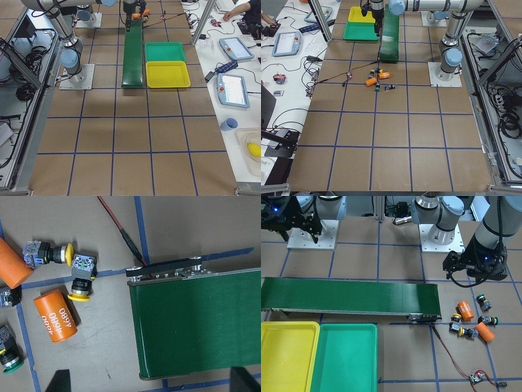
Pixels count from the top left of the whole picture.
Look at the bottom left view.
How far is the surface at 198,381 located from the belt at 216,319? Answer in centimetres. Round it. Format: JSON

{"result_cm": 16}

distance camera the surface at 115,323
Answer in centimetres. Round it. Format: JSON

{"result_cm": 48}

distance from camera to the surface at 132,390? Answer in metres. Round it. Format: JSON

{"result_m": 0.51}

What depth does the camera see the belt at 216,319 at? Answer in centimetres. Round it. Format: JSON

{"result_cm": 40}

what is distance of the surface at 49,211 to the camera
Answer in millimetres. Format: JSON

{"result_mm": 435}

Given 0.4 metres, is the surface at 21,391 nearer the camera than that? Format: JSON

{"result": false}

